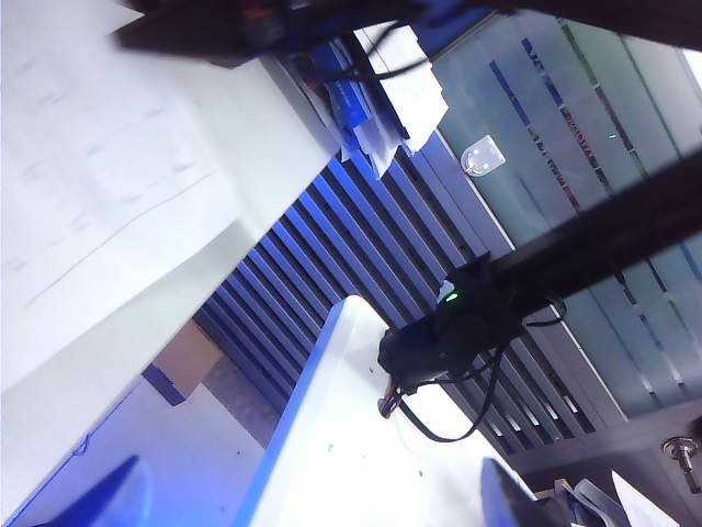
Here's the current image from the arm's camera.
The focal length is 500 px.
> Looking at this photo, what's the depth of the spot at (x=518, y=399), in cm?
105.6 cm.
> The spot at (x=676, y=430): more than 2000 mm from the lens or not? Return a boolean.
False
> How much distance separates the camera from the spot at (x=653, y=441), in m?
1.003 m.
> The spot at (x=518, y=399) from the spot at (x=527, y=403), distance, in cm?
2.0 cm.
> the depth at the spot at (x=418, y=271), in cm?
98.6 cm.
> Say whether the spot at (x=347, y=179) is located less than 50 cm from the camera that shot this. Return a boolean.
False
